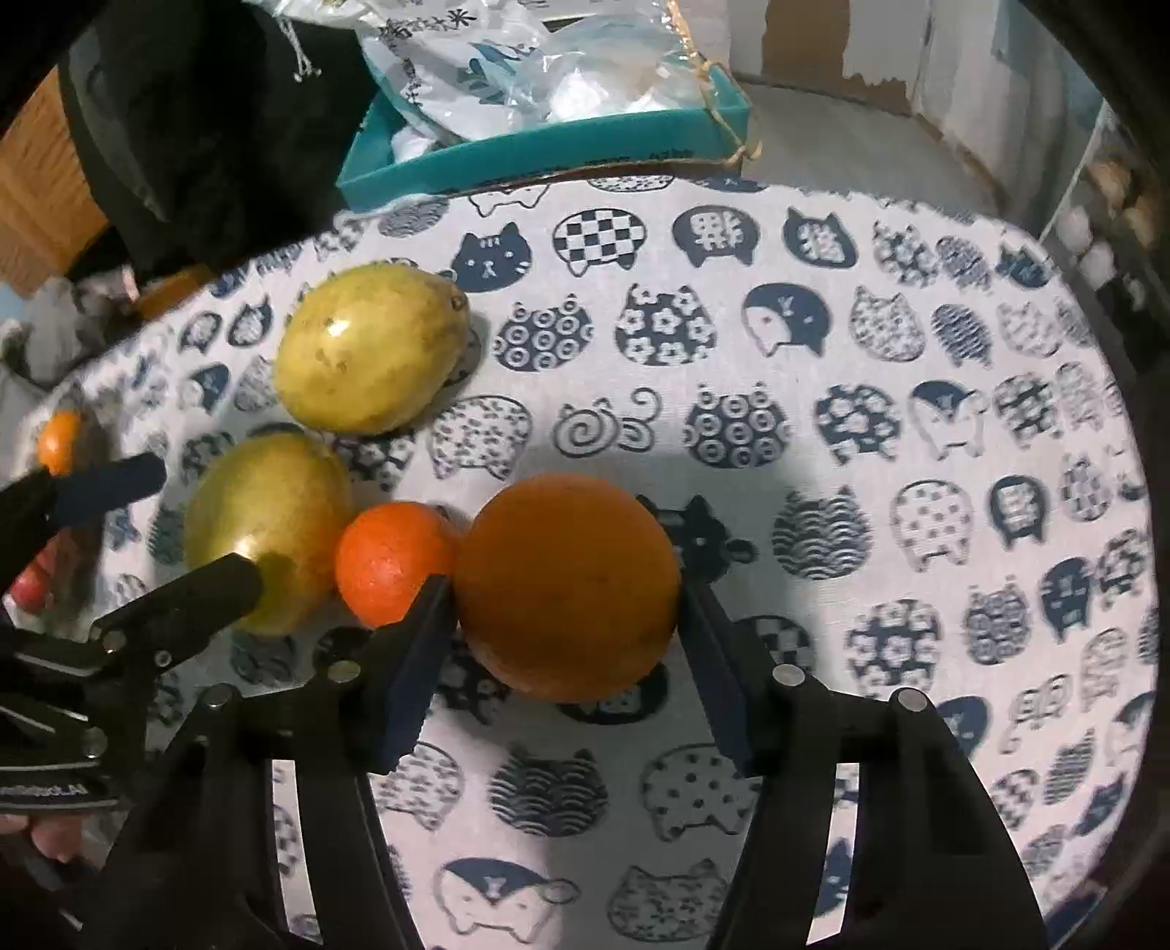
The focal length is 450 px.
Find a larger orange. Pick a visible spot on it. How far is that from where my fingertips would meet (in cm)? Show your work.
Where the fingertips would meet: pixel (569, 597), depth: about 12.9 cm
Larger orange: pixel (567, 572), depth: about 10.2 cm
Forward = object depth - fingertip depth = 10.2 - 12.9 = -2.7 cm
Right of the fingertips: about -0.1 cm
Down from the fingertips: about -1.4 cm
Distance = sqrt(forward^2 + right^2 + down^2) = sqrt((-2.7)^2 + (-0.1)^2 + (-1.4)^2) = 3.0 cm
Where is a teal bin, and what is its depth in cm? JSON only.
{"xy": [371, 180], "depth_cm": 28.8}
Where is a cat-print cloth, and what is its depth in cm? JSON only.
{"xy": [863, 407], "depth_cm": 15.2}
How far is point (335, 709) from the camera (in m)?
0.064
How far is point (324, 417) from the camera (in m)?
0.144
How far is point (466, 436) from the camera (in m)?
0.176
